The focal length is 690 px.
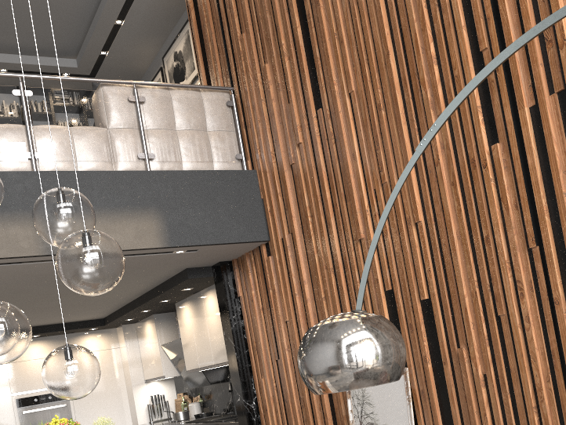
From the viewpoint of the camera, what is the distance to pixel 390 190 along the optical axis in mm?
4353

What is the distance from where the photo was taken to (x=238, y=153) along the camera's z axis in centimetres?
595

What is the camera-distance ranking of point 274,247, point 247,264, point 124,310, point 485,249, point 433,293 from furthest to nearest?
point 124,310
point 247,264
point 274,247
point 433,293
point 485,249

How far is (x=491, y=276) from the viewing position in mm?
3579

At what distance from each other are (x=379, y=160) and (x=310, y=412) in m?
2.14

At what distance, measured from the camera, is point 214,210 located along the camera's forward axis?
5.61m

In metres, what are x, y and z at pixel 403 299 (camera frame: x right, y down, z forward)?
(0.75, 0.54, 4.26)

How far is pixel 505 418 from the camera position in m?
3.52

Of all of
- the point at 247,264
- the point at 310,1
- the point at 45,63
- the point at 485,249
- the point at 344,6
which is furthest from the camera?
the point at 45,63

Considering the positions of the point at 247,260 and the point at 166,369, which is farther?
the point at 166,369

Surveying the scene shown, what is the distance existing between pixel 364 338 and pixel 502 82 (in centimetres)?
212

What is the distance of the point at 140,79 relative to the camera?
986 centimetres

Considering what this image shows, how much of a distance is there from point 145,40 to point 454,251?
610 centimetres

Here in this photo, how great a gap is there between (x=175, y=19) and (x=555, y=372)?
21.5ft

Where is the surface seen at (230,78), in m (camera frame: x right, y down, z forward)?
(-0.44, -1.13, 6.27)

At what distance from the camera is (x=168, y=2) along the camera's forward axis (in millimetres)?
8151

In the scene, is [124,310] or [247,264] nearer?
[247,264]

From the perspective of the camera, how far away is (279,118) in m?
5.55

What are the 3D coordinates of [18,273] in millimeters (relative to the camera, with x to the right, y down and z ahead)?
(-2021, 472, 5371)

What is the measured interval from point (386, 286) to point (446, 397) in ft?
2.72

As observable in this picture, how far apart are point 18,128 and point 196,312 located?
9.90 feet

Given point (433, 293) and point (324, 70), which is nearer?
point (433, 293)

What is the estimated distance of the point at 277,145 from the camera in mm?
5524
